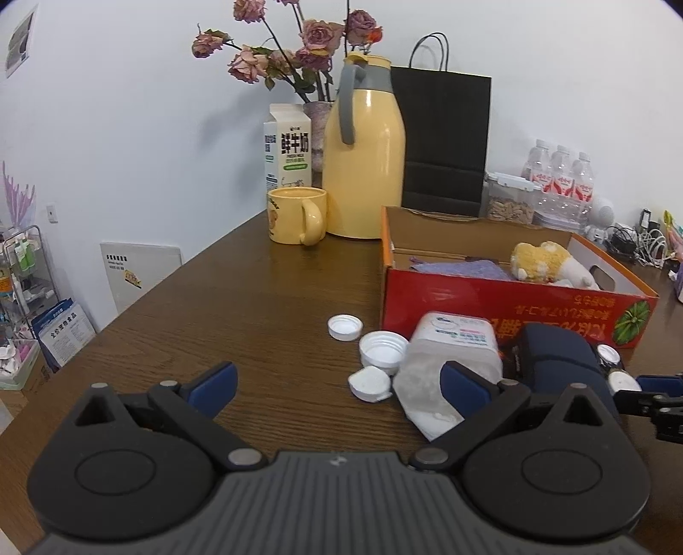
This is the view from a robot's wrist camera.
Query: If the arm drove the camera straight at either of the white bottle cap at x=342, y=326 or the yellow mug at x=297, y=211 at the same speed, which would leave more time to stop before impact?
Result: the yellow mug
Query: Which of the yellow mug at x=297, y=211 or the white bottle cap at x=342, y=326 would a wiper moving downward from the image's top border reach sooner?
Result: the yellow mug
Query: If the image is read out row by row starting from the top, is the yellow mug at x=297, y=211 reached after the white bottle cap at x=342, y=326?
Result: no
